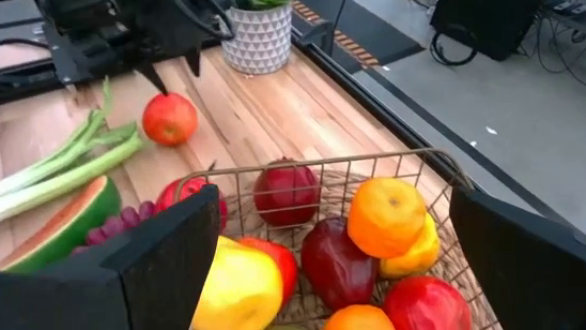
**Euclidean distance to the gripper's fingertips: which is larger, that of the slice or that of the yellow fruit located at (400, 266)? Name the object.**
slice

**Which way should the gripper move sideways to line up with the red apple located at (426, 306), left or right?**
right

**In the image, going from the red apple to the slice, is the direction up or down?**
up

